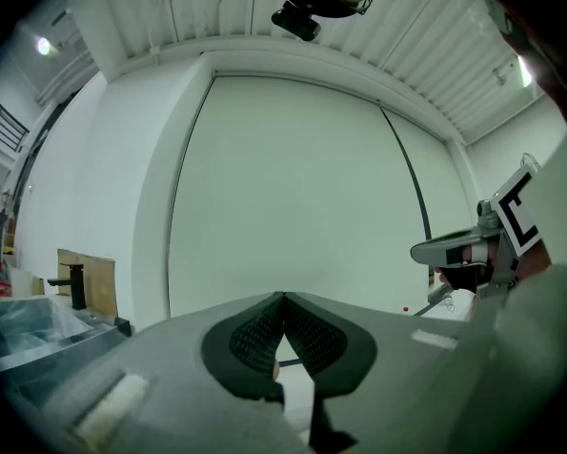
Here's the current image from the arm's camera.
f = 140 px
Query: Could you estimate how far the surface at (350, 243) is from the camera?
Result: Estimated at 0.730 meters.
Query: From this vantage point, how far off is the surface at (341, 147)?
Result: Its depth is about 0.870 meters.
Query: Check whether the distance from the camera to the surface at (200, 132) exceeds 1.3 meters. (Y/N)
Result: N.
